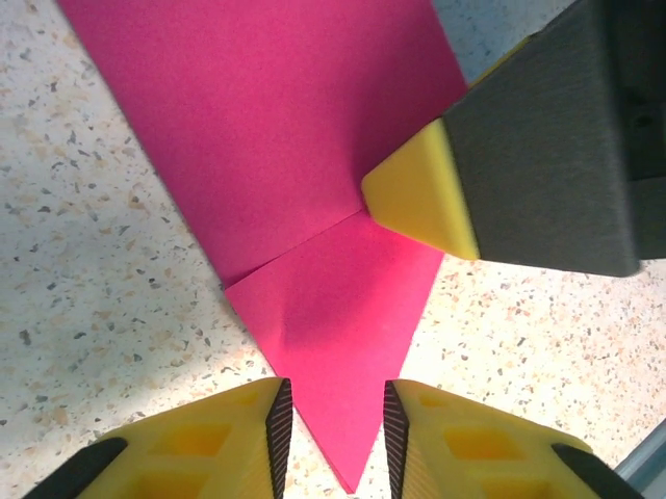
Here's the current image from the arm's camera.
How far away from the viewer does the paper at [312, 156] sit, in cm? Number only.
14.1
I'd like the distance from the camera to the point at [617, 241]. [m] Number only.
0.083
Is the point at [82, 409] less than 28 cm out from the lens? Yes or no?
yes
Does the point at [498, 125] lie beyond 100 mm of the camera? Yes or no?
no
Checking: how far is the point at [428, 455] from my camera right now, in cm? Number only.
5.9
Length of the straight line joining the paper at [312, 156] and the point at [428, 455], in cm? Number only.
10.6
